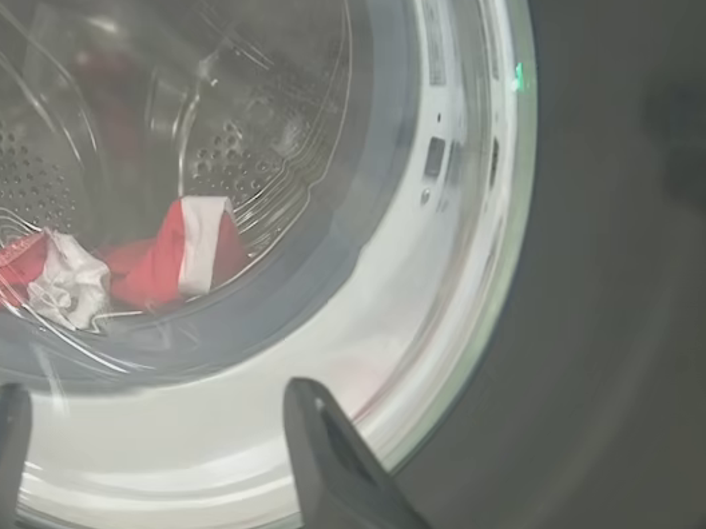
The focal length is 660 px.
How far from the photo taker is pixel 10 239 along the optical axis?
1.265 ft

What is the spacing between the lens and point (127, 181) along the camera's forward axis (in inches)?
15.88

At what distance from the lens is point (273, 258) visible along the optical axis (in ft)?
1.336

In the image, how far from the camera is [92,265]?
1.364 feet

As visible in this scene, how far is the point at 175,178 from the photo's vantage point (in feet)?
1.346

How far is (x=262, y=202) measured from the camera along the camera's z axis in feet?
1.348

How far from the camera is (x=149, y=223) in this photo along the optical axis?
1.367 ft

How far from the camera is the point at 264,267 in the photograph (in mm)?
411
